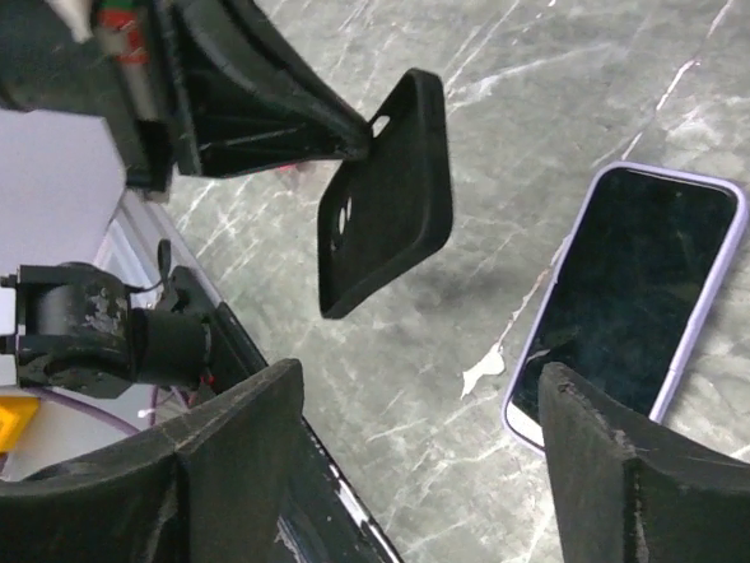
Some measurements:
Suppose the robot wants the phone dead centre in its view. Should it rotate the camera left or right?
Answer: right
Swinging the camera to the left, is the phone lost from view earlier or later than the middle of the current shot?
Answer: earlier
